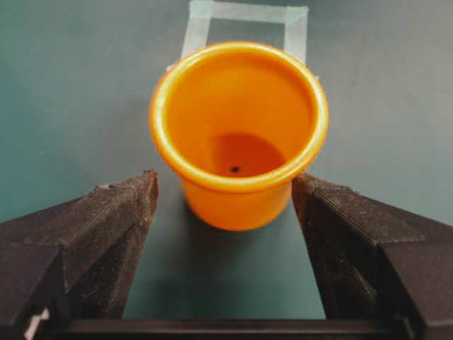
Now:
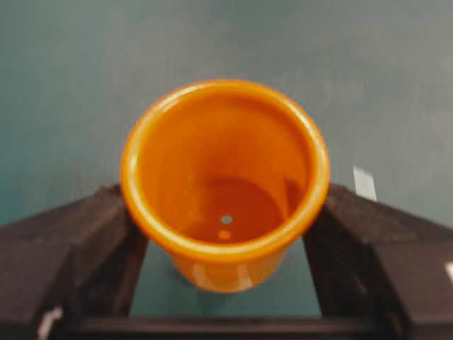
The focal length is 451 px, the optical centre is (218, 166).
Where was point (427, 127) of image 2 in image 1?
out of view
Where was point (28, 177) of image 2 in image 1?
out of view
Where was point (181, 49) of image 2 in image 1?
out of view
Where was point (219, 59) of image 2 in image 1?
out of view
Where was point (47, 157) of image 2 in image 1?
out of view
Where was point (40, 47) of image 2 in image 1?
out of view
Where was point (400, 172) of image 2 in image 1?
out of view
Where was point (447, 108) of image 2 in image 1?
out of view
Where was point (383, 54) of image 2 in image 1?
out of view
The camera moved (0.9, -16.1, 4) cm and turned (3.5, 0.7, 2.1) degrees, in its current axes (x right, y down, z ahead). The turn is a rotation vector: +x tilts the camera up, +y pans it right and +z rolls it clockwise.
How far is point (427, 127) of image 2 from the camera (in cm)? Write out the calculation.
In image 1: out of view, so can't triangulate
Depth ≈ 28.7 cm
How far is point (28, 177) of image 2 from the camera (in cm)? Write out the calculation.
In image 1: out of view, so can't triangulate
Depth ≈ 27.0 cm
